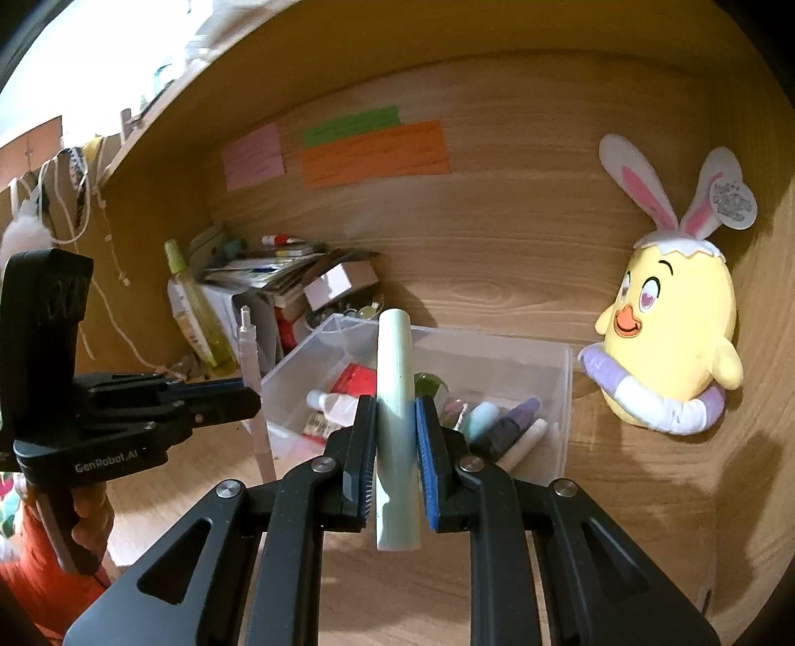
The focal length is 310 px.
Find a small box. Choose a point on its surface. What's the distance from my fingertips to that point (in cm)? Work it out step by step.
Where the fingertips would meet: at (394, 414), depth ≈ 12.9 cm
Small box: at (343, 279), depth ≈ 36.7 cm
Forward = object depth - fingertip depth = 36.7 - 12.9 = 23.8 cm
Right of the fingertips ≈ -6.0 cm
Down from the fingertips ≈ -9.9 cm
Straight-line distance = sqrt(forward^2 + right^2 + down^2) = sqrt(23.8^2 + (-6.0)^2 + (-9.9)^2) = 26.5 cm
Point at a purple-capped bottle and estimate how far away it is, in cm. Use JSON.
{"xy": [501, 436], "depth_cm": 23.4}
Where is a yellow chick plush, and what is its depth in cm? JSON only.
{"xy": [650, 351], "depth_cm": 17.6}
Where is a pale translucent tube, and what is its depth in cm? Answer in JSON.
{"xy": [396, 458], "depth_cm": 10.4}
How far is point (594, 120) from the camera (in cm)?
20.4
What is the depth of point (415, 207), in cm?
35.3
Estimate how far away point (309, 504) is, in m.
0.062
